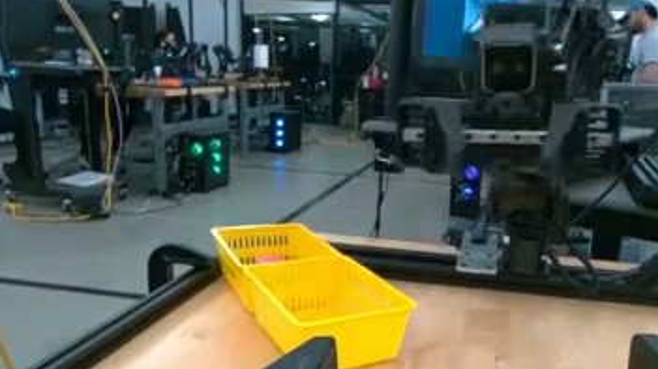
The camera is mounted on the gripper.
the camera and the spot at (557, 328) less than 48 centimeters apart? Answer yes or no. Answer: no
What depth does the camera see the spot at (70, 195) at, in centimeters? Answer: The depth of the spot at (70, 195) is 443 centimeters.
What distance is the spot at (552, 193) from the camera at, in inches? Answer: The spot at (552, 193) is at a depth of 27 inches.
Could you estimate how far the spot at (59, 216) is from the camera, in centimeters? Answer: Measured from the camera, the spot at (59, 216) is 438 centimeters away.
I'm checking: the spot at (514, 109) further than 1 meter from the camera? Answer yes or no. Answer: no
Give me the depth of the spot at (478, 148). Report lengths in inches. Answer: The spot at (478, 148) has a depth from the camera of 20 inches.
